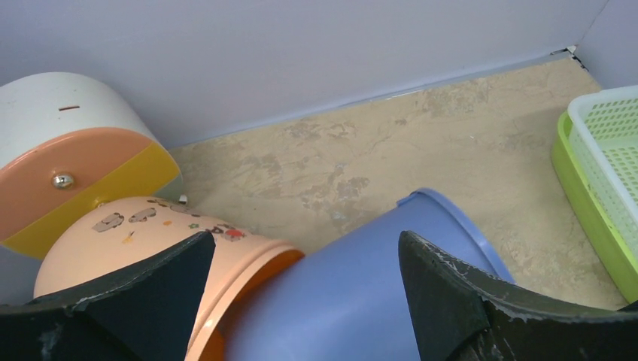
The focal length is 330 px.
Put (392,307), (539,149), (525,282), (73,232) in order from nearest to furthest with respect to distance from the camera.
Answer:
(392,307)
(73,232)
(525,282)
(539,149)

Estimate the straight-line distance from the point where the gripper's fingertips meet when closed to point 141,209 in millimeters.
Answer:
327

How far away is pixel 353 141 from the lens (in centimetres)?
64.2

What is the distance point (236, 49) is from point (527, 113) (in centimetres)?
56.0

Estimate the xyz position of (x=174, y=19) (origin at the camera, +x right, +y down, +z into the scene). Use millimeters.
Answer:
(-226, -249, 486)

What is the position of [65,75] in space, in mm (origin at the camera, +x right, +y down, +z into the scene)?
(-381, -160, 473)

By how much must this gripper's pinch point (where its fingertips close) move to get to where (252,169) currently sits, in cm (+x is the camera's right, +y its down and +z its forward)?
(-13.1, -5.2, 48.6)

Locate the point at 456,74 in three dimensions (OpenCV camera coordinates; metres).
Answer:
(0.287, -0.236, 0.696)

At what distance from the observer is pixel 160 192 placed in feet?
1.705

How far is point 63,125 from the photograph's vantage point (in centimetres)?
39.3

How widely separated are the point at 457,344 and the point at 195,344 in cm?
23.9

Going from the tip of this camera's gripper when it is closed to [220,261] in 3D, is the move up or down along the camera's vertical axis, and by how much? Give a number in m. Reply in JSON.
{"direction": "down", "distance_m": 0.050}

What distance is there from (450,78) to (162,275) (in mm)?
726

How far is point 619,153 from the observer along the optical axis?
0.555 m

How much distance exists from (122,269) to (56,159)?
0.394 metres

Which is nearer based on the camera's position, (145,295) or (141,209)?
(145,295)

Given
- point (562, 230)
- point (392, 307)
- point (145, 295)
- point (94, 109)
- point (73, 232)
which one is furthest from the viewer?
point (562, 230)

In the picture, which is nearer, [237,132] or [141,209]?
[141,209]

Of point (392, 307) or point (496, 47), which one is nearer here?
point (392, 307)

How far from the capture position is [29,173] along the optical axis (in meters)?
0.375

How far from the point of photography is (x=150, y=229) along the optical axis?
0.360 meters

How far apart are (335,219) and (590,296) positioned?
0.390m

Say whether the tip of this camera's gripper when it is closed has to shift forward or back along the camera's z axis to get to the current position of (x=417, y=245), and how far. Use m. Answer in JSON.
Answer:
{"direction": "back", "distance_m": 0.027}

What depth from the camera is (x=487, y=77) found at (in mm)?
687

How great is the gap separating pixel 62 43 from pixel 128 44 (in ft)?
0.292

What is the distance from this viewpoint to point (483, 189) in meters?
0.560

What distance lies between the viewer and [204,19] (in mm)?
496
